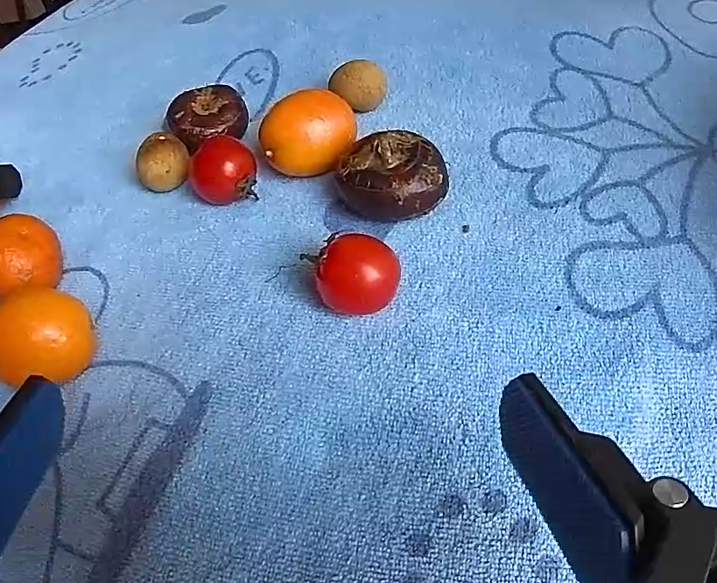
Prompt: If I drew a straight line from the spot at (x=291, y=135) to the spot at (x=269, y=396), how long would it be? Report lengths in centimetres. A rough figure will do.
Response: About 11cm.

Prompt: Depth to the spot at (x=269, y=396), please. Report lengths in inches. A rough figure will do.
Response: About 6in.

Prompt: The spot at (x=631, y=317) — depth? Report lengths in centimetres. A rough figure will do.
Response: About 16cm.

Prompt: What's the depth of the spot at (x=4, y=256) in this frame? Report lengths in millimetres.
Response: About 180mm.

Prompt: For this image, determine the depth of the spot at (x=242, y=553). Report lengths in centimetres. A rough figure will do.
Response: About 13cm.

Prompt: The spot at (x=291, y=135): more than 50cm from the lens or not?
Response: No.

